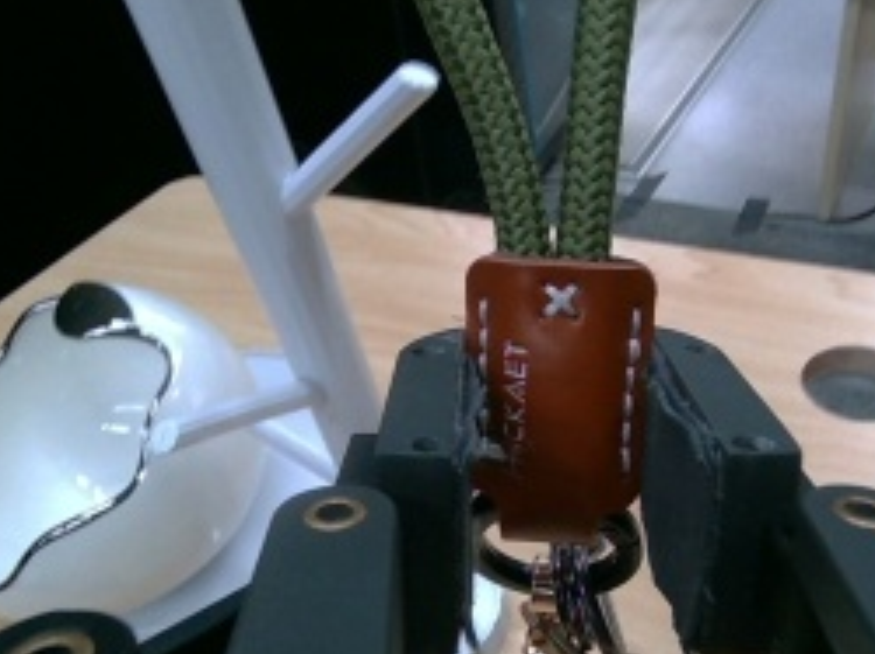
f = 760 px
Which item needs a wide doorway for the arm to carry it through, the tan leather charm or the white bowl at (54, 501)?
The white bowl
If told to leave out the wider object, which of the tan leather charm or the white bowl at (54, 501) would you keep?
The tan leather charm
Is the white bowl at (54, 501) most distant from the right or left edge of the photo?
Right
